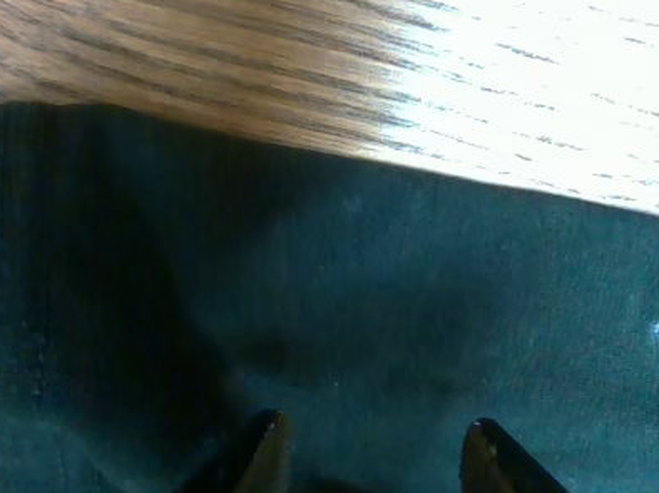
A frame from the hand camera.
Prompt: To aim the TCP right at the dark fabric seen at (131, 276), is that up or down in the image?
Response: It has to go up to point at the dark fabric.

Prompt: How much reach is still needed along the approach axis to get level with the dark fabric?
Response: The dark fabric: 2.0cm.

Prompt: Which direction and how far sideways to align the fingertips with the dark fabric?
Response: Best guess: 4.7cm to the left.

